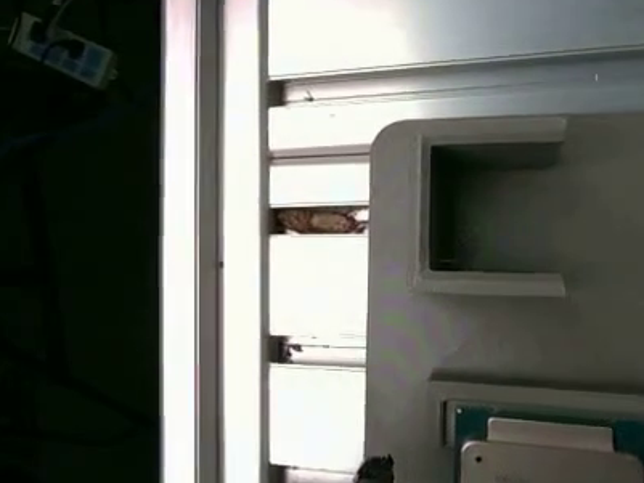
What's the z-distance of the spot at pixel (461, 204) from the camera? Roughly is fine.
roughly 14 cm
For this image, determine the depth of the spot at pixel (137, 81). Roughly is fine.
roughly 89 cm
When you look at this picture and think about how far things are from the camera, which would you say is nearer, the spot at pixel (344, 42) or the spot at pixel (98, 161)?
the spot at pixel (344, 42)
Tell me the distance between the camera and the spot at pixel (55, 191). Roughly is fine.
roughly 92 cm
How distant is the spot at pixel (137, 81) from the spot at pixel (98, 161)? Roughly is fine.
roughly 13 cm
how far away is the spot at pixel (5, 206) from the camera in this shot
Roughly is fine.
roughly 94 cm
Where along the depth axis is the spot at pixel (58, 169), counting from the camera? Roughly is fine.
roughly 92 cm
